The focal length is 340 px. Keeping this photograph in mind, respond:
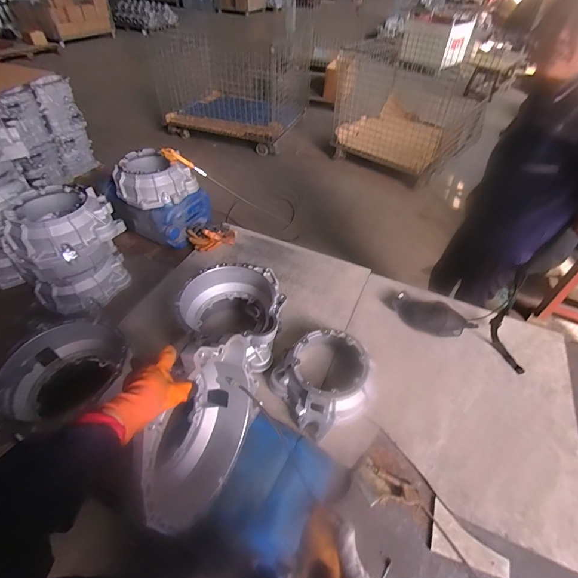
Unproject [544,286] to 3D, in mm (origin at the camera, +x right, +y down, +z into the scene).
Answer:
(1578, -19, 1977)

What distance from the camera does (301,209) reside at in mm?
2595

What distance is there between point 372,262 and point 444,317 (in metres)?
1.110

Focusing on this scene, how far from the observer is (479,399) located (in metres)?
1.135

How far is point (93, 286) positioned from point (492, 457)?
62.45 inches

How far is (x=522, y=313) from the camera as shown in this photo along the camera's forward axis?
2.121 metres

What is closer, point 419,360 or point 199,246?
point 419,360

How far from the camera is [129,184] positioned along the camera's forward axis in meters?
1.488

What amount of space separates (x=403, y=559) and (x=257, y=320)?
2.574 ft

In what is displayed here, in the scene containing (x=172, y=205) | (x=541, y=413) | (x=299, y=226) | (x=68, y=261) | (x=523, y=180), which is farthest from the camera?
(x=299, y=226)

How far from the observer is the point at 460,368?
1.217 m

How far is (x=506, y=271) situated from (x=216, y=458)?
1152mm

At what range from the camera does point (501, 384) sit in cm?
117.0

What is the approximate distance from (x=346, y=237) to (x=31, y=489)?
7.503 feet

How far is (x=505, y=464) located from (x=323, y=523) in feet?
2.877

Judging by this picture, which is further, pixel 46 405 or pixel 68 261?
pixel 68 261

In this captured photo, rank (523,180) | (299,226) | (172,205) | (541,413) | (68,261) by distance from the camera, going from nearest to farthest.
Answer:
(523,180) < (541,413) < (68,261) < (172,205) < (299,226)

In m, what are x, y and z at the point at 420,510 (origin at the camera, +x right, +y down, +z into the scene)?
(0.363, 0.606, 0.924)

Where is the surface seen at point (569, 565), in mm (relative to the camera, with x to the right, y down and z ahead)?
(720, 703, 842)

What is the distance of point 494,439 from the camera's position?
3.469ft

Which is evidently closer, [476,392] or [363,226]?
[476,392]

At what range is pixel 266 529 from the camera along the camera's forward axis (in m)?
0.699

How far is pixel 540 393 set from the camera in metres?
1.156
